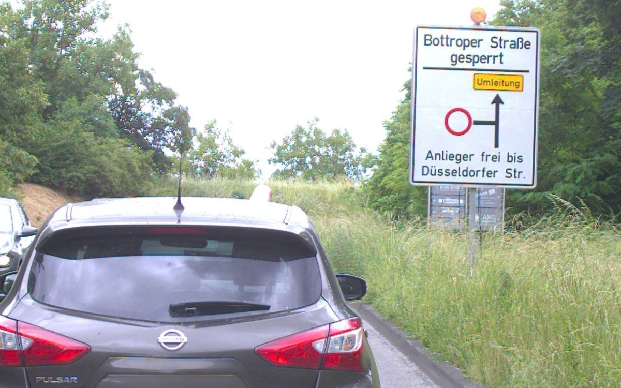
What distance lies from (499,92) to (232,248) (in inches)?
601

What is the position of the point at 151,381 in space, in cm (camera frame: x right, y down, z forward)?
(-62, 73, 689)

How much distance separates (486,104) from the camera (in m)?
22.3

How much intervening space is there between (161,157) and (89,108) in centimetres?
375

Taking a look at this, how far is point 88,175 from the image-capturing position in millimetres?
71222

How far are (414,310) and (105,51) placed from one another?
57129mm

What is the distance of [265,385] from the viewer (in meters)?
7.02

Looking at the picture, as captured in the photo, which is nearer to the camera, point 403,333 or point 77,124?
point 403,333

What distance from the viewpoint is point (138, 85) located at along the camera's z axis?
262 feet

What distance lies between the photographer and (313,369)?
7.10 m

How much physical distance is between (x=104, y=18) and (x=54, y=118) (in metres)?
9.91

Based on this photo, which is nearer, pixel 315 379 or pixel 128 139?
pixel 315 379

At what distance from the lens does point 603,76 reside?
34.5 m

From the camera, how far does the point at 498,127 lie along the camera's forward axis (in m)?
22.3

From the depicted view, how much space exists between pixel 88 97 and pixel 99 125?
151 cm

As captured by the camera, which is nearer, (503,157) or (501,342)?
(501,342)

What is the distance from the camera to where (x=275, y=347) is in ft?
22.9

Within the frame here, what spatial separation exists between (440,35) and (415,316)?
173 inches

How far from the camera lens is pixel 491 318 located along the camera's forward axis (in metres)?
14.2

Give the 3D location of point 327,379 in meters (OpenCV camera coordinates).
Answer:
(0.07, 0.73, 7.01)

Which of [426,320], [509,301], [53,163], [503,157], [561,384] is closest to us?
[561,384]

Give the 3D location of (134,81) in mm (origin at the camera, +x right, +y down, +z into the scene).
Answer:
(-7920, -5029, 79796)

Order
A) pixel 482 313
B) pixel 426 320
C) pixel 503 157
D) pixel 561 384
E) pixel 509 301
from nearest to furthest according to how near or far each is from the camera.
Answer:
1. pixel 561 384
2. pixel 509 301
3. pixel 482 313
4. pixel 426 320
5. pixel 503 157
